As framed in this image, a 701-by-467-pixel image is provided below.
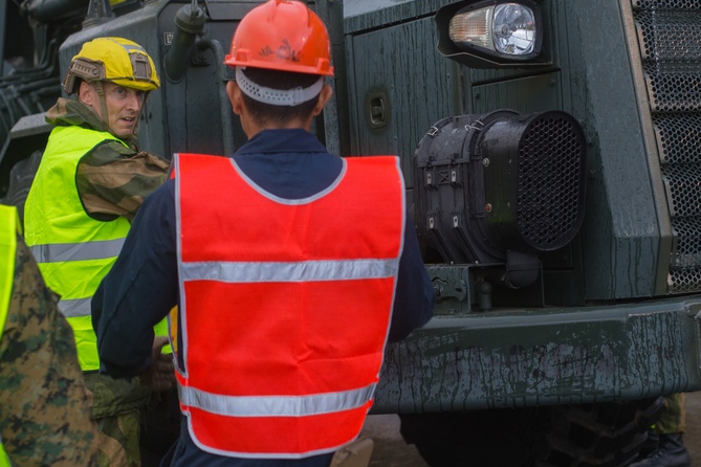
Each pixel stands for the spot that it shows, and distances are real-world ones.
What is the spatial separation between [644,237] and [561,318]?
43 cm

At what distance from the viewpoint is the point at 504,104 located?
4.07 metres

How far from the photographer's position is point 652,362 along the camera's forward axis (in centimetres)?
346

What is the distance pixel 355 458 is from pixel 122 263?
63 centimetres

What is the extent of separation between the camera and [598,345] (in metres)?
3.46

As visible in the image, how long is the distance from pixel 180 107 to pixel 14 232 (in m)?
2.70

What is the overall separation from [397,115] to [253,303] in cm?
217

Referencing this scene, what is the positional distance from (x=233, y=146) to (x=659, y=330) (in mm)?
1753

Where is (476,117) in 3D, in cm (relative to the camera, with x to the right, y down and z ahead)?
(39, -36, 384)

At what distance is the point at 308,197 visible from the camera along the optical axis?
97.8 inches

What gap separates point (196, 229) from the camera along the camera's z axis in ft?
7.88

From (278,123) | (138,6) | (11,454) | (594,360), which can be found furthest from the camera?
(138,6)

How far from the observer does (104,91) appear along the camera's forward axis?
401 cm

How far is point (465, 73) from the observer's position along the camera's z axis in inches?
165

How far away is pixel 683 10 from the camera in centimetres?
386

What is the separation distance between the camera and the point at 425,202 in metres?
3.94

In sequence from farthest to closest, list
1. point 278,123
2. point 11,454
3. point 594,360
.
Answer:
point 594,360 → point 278,123 → point 11,454

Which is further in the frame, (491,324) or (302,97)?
(491,324)

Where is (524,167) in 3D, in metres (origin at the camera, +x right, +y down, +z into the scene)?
(0.51, -0.20, 3.64)

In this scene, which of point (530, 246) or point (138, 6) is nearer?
point (530, 246)

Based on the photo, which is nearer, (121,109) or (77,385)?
(77,385)

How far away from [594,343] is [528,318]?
0.20m

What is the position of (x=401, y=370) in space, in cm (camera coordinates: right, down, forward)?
(15, 40, 360)
